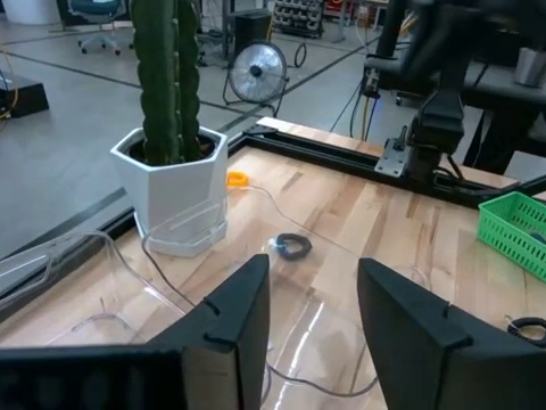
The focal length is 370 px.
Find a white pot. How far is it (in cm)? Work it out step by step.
Location: (166, 189)
Opposite edges: (126, 192), (225, 192)
Size in the image = 225 - 126 = 99 px
Physical size ≈ 12.4 cm
Depth = focal length * physical size / size in the image = 370 * 12.4 / 99 = 46.3 cm
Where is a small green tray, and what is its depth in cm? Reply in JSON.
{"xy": [511, 227], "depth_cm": 53.2}
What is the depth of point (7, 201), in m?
1.998
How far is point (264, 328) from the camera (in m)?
0.091
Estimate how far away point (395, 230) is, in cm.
59.1
